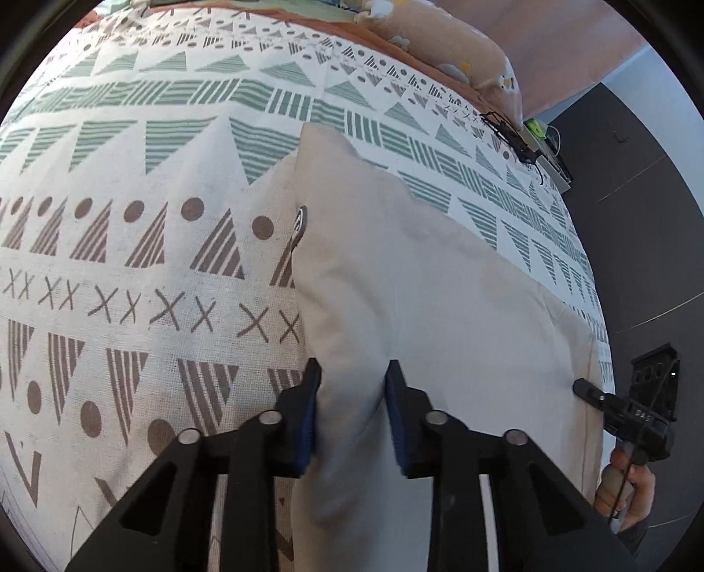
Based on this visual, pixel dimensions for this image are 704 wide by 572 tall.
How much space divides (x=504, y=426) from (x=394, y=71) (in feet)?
1.726

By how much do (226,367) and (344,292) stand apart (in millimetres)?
63

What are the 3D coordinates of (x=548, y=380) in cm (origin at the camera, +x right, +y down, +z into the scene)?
(19.0, 7.8, 20.0)

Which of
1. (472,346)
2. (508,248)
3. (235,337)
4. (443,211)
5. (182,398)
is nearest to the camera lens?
(182,398)

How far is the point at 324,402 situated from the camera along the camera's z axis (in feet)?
0.319

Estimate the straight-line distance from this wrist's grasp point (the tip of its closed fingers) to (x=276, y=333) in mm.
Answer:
39

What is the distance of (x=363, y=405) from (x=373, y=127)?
26.0cm

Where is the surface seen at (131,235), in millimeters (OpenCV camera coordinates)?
(-115, -33, 107)

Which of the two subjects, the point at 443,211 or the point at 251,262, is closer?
the point at 251,262

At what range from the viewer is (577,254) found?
437 mm

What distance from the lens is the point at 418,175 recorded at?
23.6 cm

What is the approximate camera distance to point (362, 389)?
101 mm

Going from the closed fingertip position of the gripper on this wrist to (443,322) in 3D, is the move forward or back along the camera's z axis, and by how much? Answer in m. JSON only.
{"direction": "forward", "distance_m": 0.031}

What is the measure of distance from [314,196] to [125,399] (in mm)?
141

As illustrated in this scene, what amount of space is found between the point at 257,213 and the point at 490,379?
185 millimetres

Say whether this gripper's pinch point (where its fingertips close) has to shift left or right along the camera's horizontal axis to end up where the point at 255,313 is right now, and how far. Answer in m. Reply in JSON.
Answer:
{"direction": "left", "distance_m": 0.045}

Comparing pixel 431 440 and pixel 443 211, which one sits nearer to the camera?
pixel 431 440

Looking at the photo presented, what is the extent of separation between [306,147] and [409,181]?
105mm

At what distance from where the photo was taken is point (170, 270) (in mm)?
112

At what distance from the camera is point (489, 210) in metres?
0.282

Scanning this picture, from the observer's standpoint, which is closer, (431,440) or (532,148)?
(431,440)

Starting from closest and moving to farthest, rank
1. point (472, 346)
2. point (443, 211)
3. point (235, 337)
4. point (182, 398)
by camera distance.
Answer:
point (182, 398) → point (235, 337) → point (472, 346) → point (443, 211)

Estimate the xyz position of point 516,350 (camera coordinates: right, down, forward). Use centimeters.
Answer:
(13.3, 4.1, 18.5)

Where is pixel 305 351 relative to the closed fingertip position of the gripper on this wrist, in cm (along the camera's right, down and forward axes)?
(-2.2, -0.9, 0.1)

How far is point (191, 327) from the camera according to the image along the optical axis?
0.359 feet

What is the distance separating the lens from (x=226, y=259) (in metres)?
0.128

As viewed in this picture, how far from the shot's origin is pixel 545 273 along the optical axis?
11.75 inches
